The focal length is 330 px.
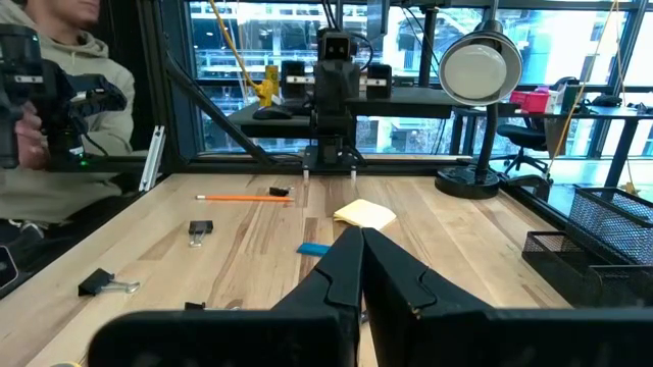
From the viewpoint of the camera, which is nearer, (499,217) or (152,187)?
(499,217)

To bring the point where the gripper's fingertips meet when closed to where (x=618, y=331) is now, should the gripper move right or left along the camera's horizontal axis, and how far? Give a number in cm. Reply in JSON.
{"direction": "right", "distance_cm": 2.0}

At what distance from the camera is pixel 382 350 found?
0.258 ft

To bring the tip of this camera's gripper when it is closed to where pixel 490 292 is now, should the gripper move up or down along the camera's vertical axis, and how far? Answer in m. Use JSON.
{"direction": "down", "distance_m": 0.104}

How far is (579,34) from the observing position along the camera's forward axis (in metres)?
3.096

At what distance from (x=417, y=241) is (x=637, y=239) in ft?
0.794

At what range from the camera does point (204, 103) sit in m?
0.701

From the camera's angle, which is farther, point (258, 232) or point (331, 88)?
point (331, 88)

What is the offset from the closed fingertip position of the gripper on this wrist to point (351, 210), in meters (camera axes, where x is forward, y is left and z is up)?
(0.442, -0.021, -0.023)

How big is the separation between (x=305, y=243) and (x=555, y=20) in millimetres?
3720

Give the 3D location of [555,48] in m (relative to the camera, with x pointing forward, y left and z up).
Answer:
(3.151, -2.137, 1.311)

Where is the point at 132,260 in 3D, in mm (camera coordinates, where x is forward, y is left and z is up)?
(421, 255, -96)

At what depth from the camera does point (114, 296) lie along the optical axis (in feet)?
1.173

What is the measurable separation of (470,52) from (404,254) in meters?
0.529

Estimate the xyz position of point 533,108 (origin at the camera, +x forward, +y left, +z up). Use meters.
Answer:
(2.650, -1.613, 0.616)

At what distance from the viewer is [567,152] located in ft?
11.110

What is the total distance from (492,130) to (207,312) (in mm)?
711

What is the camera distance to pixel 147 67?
675 mm

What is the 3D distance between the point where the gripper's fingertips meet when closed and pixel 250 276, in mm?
320

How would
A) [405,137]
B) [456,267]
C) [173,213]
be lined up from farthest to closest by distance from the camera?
1. [405,137]
2. [173,213]
3. [456,267]

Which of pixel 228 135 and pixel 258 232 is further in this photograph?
pixel 228 135

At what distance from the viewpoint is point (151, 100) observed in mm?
693

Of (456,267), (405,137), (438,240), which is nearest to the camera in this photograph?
(456,267)

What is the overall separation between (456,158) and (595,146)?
11.448 feet

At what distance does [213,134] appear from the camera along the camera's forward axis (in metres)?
0.811

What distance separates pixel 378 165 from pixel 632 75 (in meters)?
3.652

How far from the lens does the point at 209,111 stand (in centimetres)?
71.0
